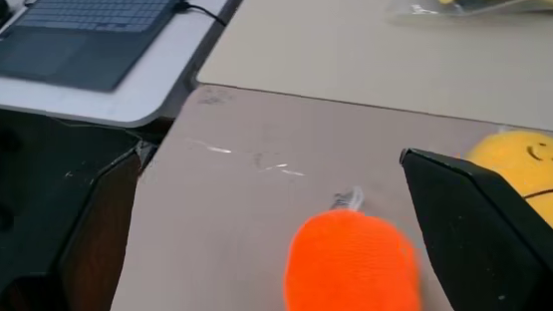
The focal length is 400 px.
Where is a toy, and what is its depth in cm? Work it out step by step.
Pixel: (352, 304)
Endpoints: (285, 292), (418, 292)
Size in pixels = 418 − 285 = 133 px
True size ≈ 6.5 cm
Distance from the camera = focal length × true size ÷ size in pixels = 400 × 6.5 ÷ 133 = 19.5 cm
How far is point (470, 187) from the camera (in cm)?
7.5
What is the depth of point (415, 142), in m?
0.28
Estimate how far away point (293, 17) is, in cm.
41.0
